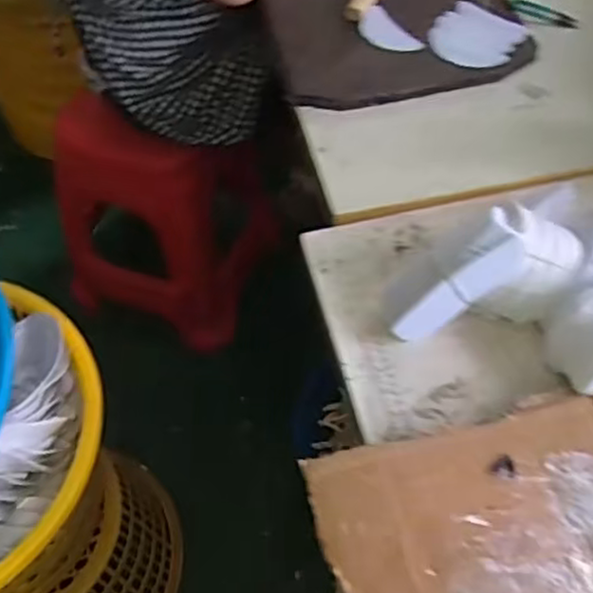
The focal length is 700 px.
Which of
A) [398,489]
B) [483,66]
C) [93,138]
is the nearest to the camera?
[398,489]

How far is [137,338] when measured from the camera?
4.810ft

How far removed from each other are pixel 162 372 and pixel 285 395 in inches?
10.20

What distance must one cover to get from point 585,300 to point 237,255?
0.894 meters

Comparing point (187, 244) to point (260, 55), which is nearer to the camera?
point (260, 55)

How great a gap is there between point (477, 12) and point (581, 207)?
15.18 inches

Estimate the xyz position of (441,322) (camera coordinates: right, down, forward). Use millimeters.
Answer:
(146, 26, 705)

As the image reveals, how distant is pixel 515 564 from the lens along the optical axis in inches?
22.43

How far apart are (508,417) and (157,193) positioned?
0.888 metres

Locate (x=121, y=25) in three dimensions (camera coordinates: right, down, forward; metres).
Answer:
(-0.264, -0.410, 1.064)

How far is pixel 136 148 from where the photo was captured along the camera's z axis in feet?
4.196

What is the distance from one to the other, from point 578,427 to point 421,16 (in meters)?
0.622

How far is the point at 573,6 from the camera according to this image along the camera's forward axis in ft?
3.378

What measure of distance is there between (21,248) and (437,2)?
1168 mm

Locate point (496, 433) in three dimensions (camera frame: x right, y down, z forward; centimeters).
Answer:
(18.0, 12.3, 63.0)

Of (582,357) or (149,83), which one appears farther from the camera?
(149,83)

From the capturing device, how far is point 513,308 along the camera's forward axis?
0.704m

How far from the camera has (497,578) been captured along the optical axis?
0.564 meters

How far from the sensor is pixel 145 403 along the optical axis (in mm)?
1446

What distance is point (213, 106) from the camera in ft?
3.795

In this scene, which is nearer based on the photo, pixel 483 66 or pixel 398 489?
pixel 398 489

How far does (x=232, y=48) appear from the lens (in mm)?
1107

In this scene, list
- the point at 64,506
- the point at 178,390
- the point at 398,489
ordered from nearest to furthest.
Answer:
the point at 398,489 < the point at 64,506 < the point at 178,390
